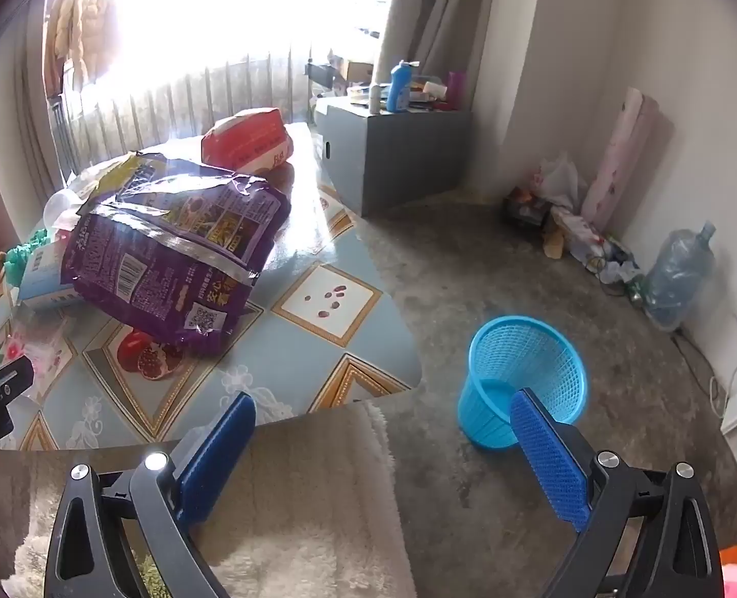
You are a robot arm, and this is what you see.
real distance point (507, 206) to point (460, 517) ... 44.4 in.
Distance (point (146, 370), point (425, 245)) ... 38.5 in.
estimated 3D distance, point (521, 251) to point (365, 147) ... 26.9 in.
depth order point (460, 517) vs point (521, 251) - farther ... Point (521, 251).
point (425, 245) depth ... 41.7 in.
